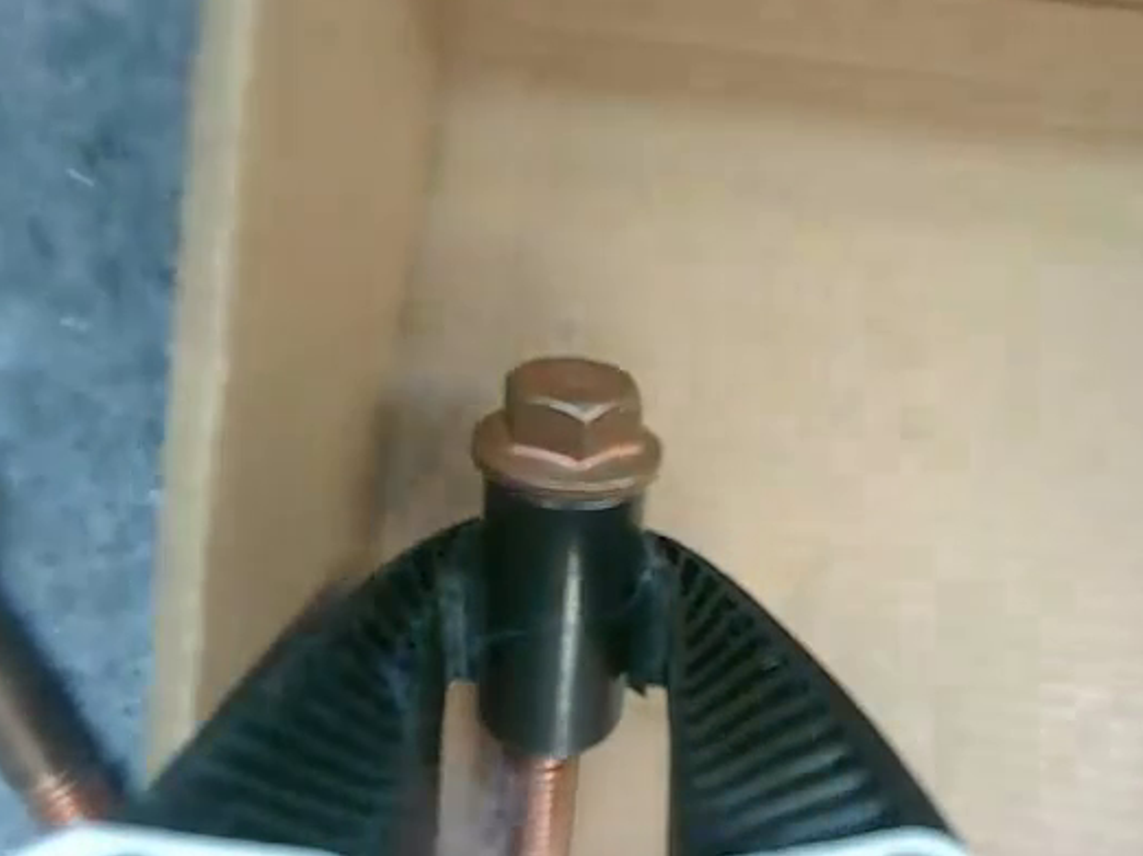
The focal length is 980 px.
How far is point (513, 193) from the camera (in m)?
0.130
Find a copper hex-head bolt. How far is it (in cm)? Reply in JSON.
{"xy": [568, 436], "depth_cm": 10.3}
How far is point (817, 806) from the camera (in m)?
0.082
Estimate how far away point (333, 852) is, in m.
0.076
